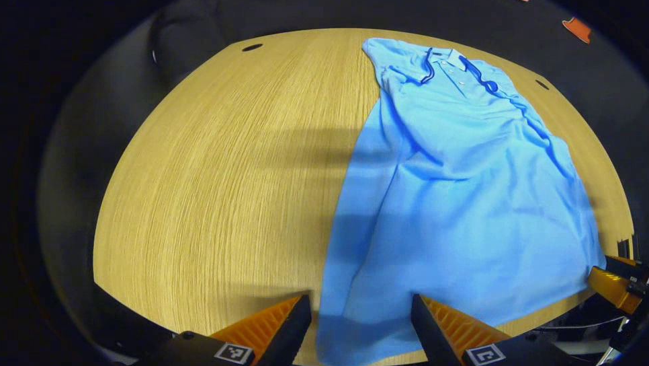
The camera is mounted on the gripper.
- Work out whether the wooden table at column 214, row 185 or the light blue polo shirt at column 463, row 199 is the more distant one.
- The wooden table.
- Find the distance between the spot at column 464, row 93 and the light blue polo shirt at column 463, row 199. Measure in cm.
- Approx. 22.1 centimetres.
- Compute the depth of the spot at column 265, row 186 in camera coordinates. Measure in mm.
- Approx. 202 millimetres.
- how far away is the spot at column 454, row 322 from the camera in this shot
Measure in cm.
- Approx. 8.0 centimetres.
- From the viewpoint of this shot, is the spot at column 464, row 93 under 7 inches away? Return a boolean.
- False
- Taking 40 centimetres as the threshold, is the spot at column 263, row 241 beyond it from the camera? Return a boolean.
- False
